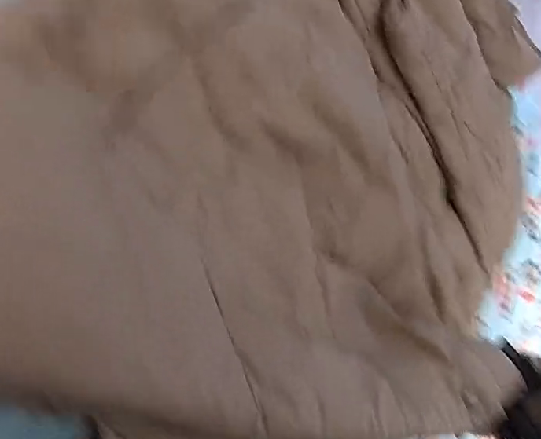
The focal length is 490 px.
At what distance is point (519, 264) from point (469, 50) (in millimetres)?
417

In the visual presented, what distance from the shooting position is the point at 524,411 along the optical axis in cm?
39.4

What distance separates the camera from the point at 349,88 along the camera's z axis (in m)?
0.282

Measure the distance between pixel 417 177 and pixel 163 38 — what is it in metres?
0.227

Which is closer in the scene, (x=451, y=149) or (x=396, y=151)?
(x=396, y=151)

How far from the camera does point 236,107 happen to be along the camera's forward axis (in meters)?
0.220

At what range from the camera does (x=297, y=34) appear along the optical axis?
0.810 ft

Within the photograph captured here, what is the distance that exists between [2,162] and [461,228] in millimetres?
409

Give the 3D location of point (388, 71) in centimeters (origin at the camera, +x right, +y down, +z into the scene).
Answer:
(8.4, -11.0, 33.4)

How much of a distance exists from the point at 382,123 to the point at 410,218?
72 mm

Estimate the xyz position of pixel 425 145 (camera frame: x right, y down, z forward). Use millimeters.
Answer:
(122, -63, 375)

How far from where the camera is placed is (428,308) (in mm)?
376

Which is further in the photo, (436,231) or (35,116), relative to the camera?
(436,231)

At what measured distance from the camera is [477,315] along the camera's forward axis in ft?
1.621

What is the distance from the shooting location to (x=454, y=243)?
425 mm

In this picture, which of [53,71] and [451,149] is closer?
[53,71]

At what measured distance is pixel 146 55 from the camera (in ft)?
0.617
